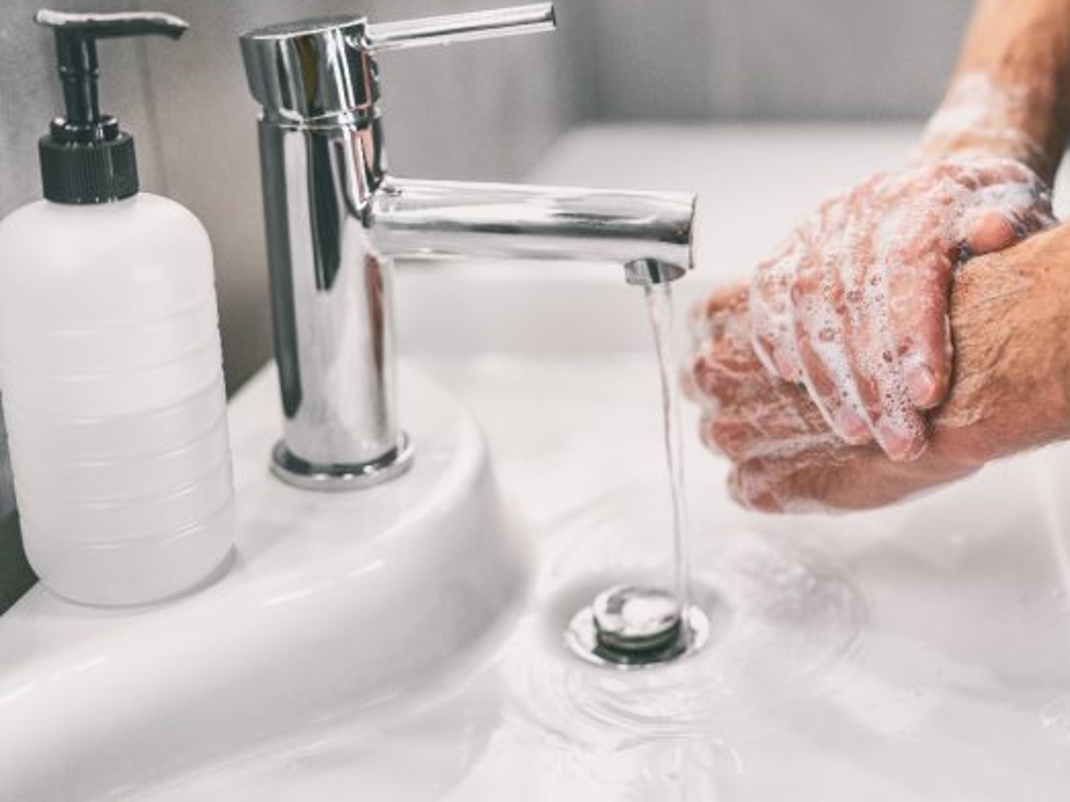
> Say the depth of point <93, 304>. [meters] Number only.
0.644
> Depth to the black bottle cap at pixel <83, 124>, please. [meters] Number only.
0.648
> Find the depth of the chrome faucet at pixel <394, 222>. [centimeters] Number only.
73.1
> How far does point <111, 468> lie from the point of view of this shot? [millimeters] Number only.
664
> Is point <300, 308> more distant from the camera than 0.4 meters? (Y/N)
Y
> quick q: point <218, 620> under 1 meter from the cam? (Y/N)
Y
